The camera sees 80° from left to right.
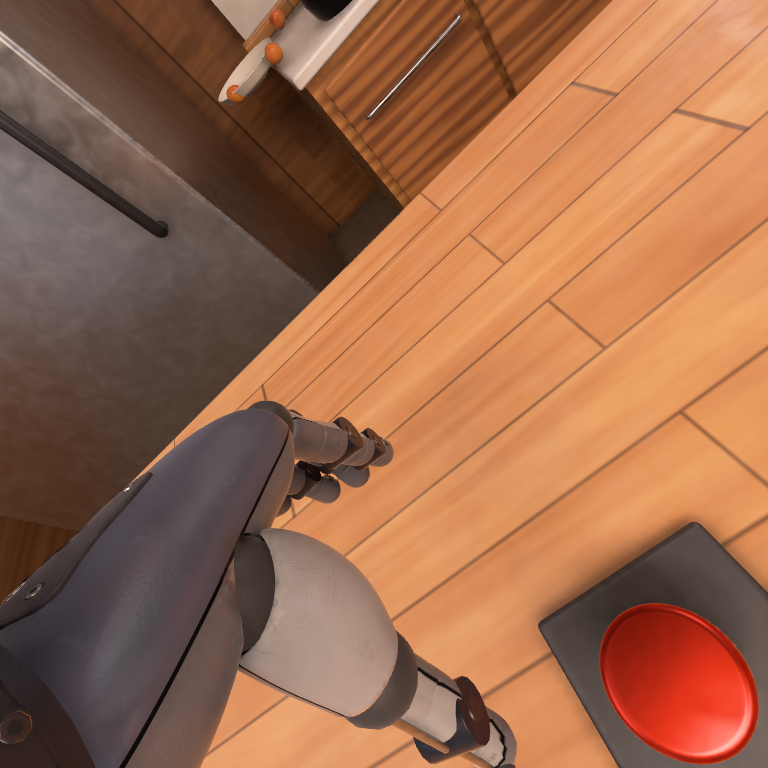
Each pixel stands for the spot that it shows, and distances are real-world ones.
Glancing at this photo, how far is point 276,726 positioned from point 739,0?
2.395 ft

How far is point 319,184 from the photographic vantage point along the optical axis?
2378 millimetres

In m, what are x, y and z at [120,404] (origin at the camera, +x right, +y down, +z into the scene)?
(-0.806, 0.063, 1.386)

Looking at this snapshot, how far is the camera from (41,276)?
3.571 feet

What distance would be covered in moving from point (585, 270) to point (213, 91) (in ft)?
7.177

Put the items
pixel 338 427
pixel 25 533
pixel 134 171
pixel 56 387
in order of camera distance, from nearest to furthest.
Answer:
pixel 338 427, pixel 134 171, pixel 56 387, pixel 25 533

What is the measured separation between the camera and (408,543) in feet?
1.188

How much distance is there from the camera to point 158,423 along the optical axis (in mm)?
1480

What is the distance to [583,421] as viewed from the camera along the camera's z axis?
0.320m

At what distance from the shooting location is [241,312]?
1331mm

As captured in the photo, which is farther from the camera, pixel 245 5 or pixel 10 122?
pixel 245 5

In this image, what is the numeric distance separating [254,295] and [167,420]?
0.533m

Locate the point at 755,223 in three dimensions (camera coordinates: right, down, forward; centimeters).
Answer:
(25.2, -10.9, 30.7)

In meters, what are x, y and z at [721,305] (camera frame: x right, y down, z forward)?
(0.222, -0.052, 0.298)

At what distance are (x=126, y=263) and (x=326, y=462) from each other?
1194mm

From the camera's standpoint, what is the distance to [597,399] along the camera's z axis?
320 millimetres

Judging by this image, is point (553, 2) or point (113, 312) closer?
point (113, 312)

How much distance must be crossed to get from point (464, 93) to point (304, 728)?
169.0 cm

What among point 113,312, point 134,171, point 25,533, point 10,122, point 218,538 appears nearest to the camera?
point 218,538

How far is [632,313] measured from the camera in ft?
1.090

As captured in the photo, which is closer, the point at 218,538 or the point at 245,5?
the point at 218,538

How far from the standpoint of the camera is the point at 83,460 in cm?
147.1

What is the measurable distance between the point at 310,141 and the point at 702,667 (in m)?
2.482
